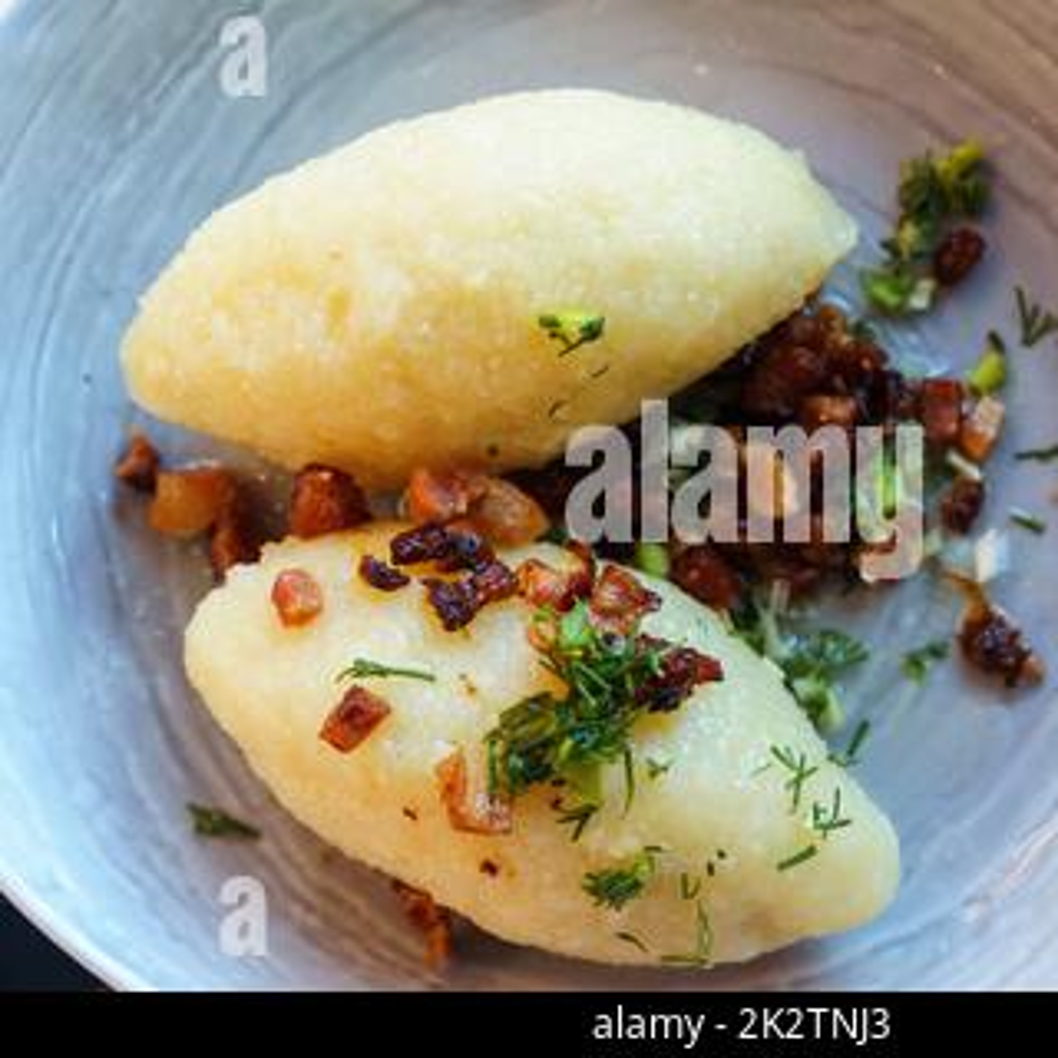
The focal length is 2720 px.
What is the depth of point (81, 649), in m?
0.43
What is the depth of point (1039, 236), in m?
0.45
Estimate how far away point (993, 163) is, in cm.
44.7
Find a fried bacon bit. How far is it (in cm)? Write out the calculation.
Position in the image: (1000, 646)
Edges: (967, 613), (1033, 682)
Size in pixels = √((1033 - 967)² + (682 - 613)²) = 95 px
Physical size ≈ 1.5 cm
Distance from the camera = focal length · physical size / size in pixels = 2720 · 1.5 / 95 = 42.9 cm
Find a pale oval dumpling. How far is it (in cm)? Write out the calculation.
Position in the image: (467, 282)
Edges: (123, 362), (831, 203)
Size in pixels = √((831 - 123)² + (362 - 203)²) = 726 px
Physical size ≈ 10.9 cm
Distance from the camera = focal length · physical size / size in pixels = 2720 · 10.9 / 726 = 40.8 cm
